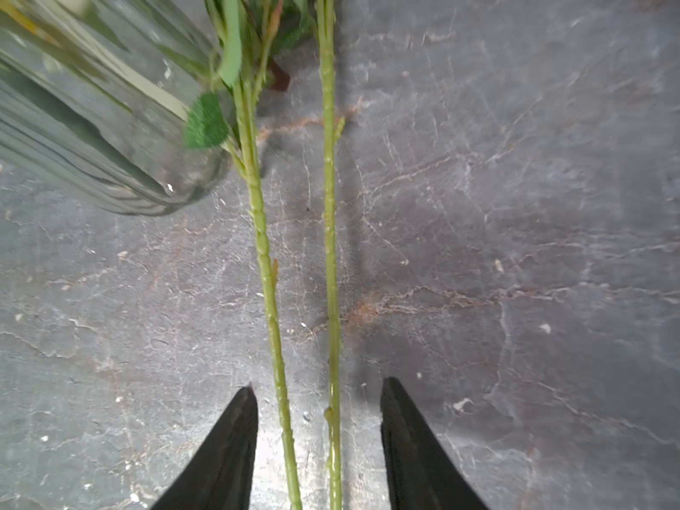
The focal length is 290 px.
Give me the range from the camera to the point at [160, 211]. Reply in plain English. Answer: The range from the camera to the point at [160, 211] is 155 mm.
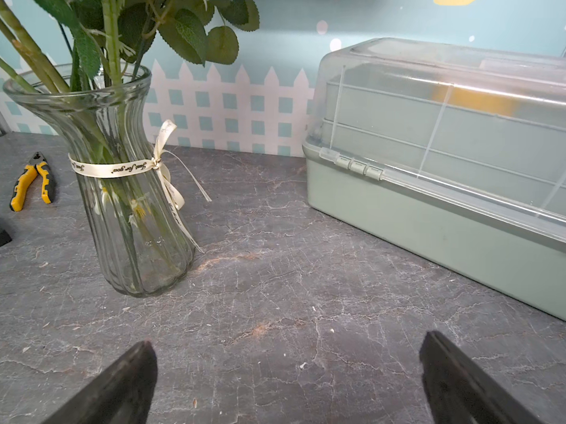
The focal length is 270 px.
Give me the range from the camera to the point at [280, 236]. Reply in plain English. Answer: The range from the camera to the point at [280, 236] is 393 mm.
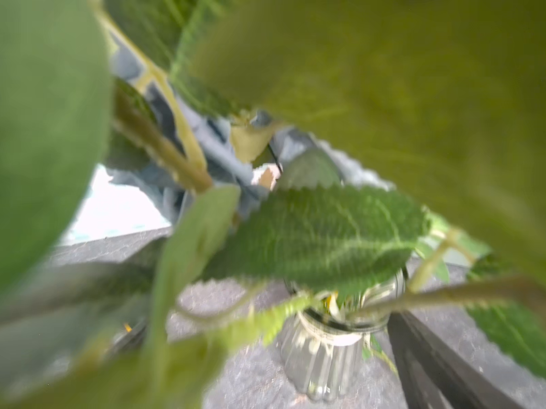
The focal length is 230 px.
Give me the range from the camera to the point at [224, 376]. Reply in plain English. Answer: The range from the camera to the point at [224, 376] is 314 mm.
